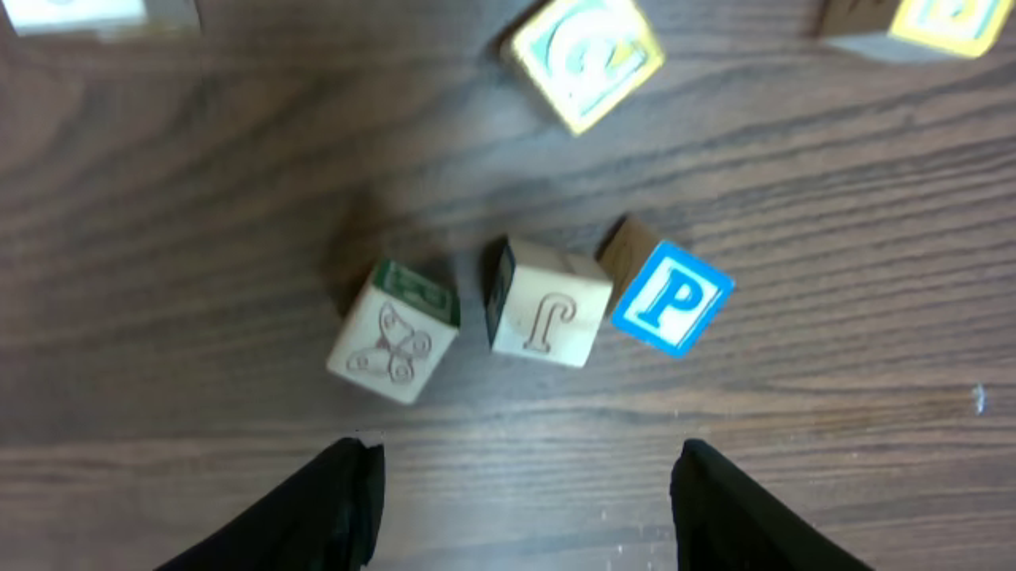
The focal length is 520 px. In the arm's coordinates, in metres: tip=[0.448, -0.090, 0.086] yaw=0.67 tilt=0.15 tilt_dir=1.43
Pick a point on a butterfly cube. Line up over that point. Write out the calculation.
Butterfly cube: pixel (394, 330)
Where the gripper would land: (481, 308)
Gap right in the picture ≈ -0.026 m
Gap up in the picture ≈ 0.000 m
Picture right, in the arm's axes = (cos(yaw), sin(yaw)) = (cos(0.67), sin(0.67)) = (0.784, 0.621)
Picture up, in the arm's axes = (-sin(yaw), cos(yaw)) = (-0.621, 0.784)
Move = gap right × picture right + gap up × picture up = -0.026 × (0.784, 0.621) + 0.000 × (-0.621, 0.784) = (-0.020, -0.016) m
Goal = tip + move = (0.448, -0.090) + (-0.020, -0.016) = (0.428, -0.106) m
Distance to move = √((-0.020)² + (-0.016)²) = 0.026 m
Lined up to begin with (within 0.02 m)? 0.026 ≥ 0.02, so no
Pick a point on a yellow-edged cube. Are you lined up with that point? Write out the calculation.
Yellow-edged cube: pixel (586, 57)
Where the gripper would land: (481, 308)
Gap right in the picture ≈ 0.026 m
Gap up in the picture ≈ 0.074 m
Picture right, in the arm's axes = (cos(yaw), sin(yaw)) = (cos(0.67), sin(0.67)) = (0.784, 0.621)
Picture up, in the arm's axes = (-sin(yaw), cos(yaw)) = (-0.621, 0.784)
Move = gap right × picture right + gap up × picture up = 0.026 × (0.784, 0.621) + 0.074 × (-0.621, 0.784) = (-0.026, 0.074) m
Goal = tip + move = (0.448, -0.090) + (-0.026, 0.074) = (0.422, -0.016) m
Distance to move = √((-0.026)² + 0.074²) = 0.078 m
Lined up (within 0.02 m)? 0.078 ≥ 0.02, so no
